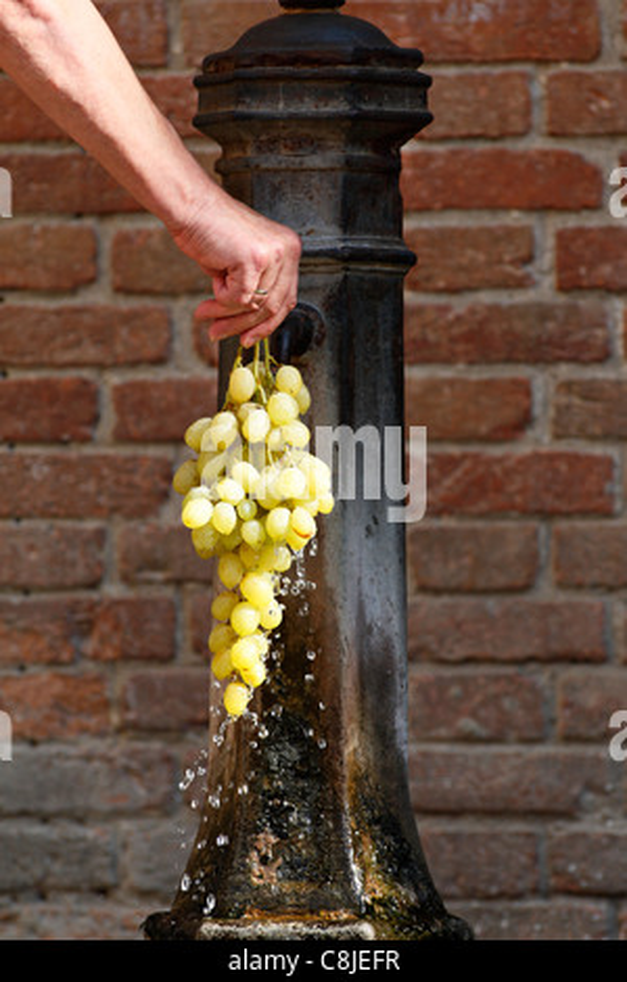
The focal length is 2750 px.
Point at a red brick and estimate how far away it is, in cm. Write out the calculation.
Position in the image: (506, 333)
Endpoints: (406, 333), (607, 333)
Size in the image = 607 - 406 = 201 px
Physical size ≈ 19.6 cm
Depth = focal length × physical size / size in the image = 2750 × 19.6 / 201 = 268.2 cm
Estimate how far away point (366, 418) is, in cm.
202.3
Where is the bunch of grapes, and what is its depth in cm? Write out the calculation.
Position in the image: (253, 510)
Endpoints: (237, 715), (266, 343)
Size in the image = √((266 - 237)² + (715 - 343)²) = 373 px
Physical size ≈ 26.2 cm
Depth = focal length × physical size / size in the image = 2750 × 26.2 / 373 = 193.2 cm
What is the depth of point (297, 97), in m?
1.99
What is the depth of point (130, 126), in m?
1.88
